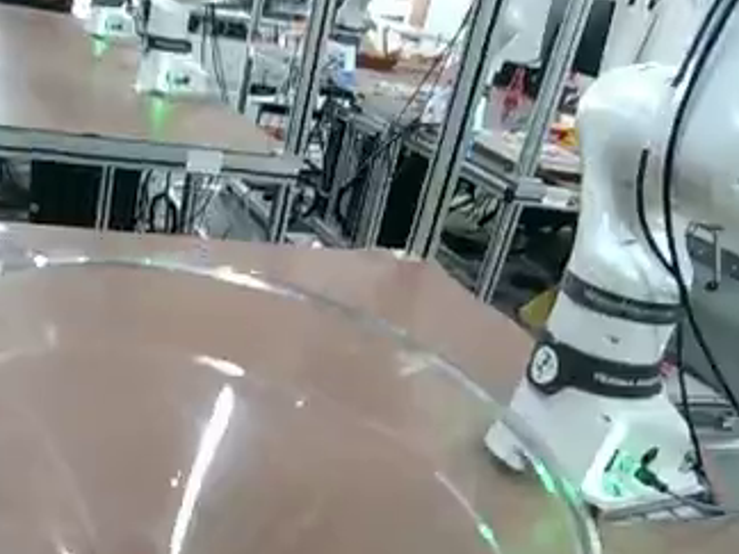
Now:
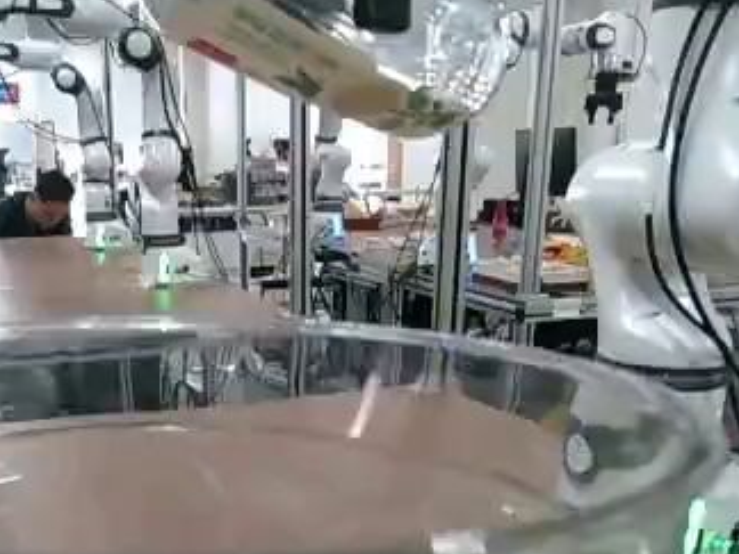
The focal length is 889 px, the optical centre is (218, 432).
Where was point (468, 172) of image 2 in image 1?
[494, 37]
